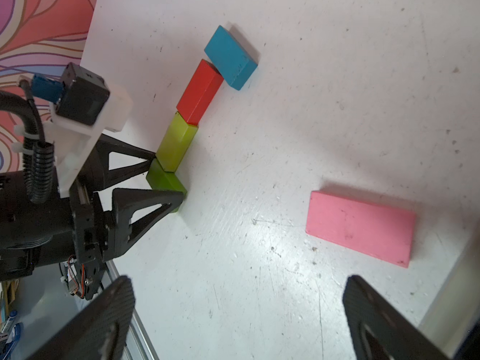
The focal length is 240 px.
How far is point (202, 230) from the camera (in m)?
0.255
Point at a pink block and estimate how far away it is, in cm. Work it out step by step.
Pixel: (359, 228)
Edge pixels: (355, 250), (365, 201)
Apparent size = √((365 - 355)² + (250 - 201)²) = 50 px
Actual size ≈ 2.9 cm
Distance from the camera = focal length × actual size / apparent size = 240 × 2.9 / 50 = 13.9 cm
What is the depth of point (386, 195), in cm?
15.6
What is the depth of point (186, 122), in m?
0.266
